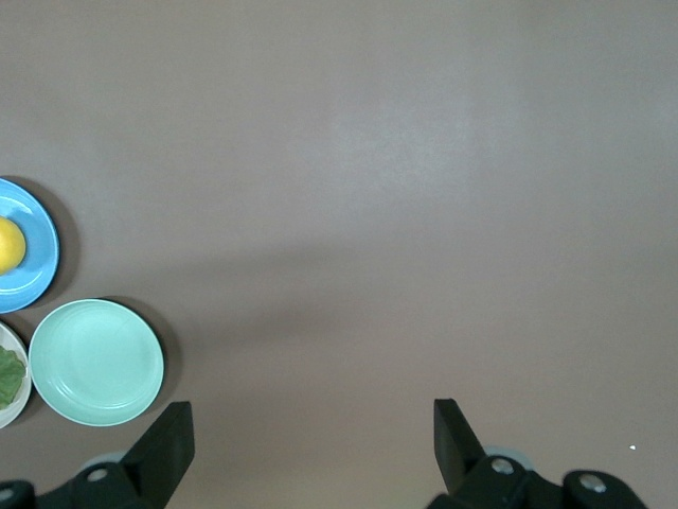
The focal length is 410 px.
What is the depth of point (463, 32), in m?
0.558
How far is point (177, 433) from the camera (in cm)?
13.5
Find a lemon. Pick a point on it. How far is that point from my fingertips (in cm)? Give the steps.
Where the fingertips would meet: pixel (314, 405), depth ~ 16.4 cm
Lemon: pixel (9, 244), depth ~ 54.5 cm
Forward = object depth - fingertip depth = 54.5 - 16.4 = 38.1 cm
Right of the fingertips ~ -43.6 cm
Down from the fingertips ~ -7.6 cm
Total distance = sqrt(forward**2 + right**2 + down**2) = sqrt(38.1**2 + (-43.6)**2 + (-7.6)**2) = 58.4 cm
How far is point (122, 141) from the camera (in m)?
0.576
